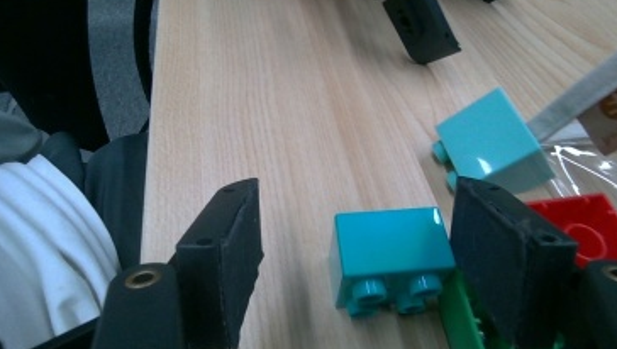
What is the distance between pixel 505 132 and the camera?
131 millimetres

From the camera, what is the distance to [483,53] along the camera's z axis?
7.95 inches

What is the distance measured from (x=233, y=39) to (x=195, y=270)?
0.538 ft

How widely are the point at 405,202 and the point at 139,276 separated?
10.5 centimetres

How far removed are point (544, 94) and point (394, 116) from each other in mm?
84

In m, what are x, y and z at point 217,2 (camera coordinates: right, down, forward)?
(-0.054, -0.103, 0.222)

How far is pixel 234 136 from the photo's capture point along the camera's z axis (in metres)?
0.164

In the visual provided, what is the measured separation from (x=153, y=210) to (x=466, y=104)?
150 millimetres

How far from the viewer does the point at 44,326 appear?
0.476 ft

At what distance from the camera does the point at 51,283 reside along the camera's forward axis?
0.157m

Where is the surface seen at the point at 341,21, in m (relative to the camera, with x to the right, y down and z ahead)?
(0.019, -0.089, 0.214)

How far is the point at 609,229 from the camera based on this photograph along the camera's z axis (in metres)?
0.116

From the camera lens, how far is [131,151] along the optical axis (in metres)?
0.266

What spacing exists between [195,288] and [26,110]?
377 millimetres

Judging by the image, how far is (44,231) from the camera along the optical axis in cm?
17.9

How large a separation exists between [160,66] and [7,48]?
0.200 meters

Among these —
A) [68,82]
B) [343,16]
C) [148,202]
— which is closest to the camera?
[148,202]

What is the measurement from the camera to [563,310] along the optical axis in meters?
0.065

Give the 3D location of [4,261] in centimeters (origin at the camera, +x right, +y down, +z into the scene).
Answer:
(-12.3, 3.5, 15.4)

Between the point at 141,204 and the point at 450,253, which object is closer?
the point at 450,253

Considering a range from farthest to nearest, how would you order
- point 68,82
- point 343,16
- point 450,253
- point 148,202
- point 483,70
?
point 68,82 > point 343,16 > point 483,70 > point 148,202 > point 450,253

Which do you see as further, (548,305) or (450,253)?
(450,253)

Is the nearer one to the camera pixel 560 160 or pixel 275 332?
pixel 275 332
